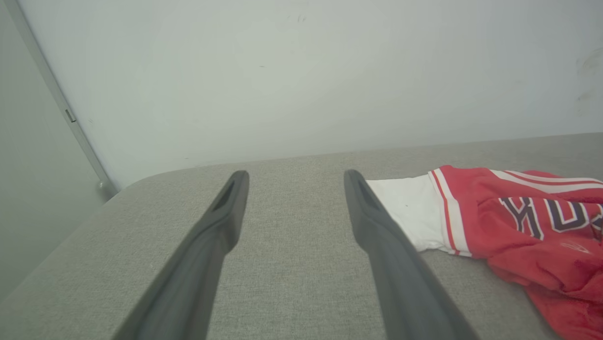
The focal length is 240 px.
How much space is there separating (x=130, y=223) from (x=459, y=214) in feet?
1.415

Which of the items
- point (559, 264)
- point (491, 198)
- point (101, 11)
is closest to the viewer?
point (559, 264)

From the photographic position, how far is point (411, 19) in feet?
1.715

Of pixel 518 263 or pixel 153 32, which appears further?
pixel 153 32

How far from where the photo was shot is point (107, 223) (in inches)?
14.53

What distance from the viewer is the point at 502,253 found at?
0.657 feet

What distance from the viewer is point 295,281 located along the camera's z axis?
0.237 metres

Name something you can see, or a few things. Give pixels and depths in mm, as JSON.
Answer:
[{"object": "garment", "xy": [523, 222], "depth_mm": 217}]

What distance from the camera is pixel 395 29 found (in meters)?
0.534

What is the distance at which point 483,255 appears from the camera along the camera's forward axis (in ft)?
0.702

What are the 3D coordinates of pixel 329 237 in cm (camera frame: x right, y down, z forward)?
(3.3, 7.7, 27.9)

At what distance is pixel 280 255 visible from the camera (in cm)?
26.6

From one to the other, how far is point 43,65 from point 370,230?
35.38 inches

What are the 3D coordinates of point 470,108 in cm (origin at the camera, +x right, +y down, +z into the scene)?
(45.1, -16.4, 61.7)

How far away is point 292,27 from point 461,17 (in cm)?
38.7

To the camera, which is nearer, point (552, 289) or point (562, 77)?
point (552, 289)

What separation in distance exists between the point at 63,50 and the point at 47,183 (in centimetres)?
34.2

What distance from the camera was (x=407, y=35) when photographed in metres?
0.539
